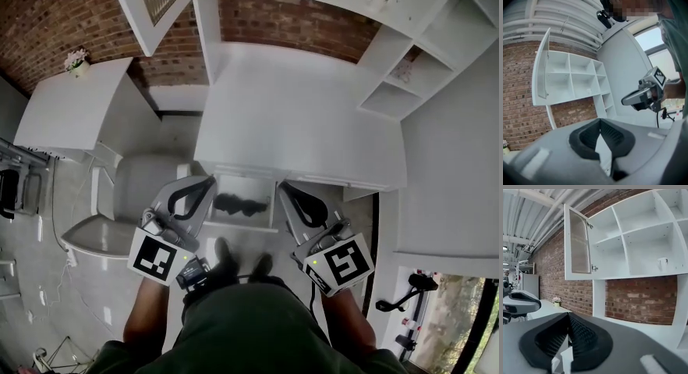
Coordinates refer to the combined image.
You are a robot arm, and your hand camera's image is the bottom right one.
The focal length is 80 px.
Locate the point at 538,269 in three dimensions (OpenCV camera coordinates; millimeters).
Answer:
(-1749, -387, 1925)

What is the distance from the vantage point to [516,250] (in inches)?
67.29

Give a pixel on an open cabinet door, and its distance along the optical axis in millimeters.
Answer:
(578, 242), 519 millimeters

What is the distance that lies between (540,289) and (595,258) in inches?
80.87

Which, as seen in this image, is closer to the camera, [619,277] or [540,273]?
[619,277]

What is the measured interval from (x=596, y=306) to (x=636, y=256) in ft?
1.89

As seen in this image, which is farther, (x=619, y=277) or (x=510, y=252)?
(x=510, y=252)

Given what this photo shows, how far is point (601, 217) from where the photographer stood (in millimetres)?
662

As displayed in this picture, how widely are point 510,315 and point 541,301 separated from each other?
1776 mm

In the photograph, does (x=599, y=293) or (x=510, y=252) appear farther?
(x=510, y=252)

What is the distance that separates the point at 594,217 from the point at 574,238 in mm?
406

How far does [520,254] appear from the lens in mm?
2065

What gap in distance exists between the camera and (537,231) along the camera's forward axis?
1184 mm

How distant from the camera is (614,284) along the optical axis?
874 mm

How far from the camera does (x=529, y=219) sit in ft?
3.31

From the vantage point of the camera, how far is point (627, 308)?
0.81m

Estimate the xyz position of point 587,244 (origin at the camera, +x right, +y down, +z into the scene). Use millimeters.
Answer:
(-56, -315, 605)

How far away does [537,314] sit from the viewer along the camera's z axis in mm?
836
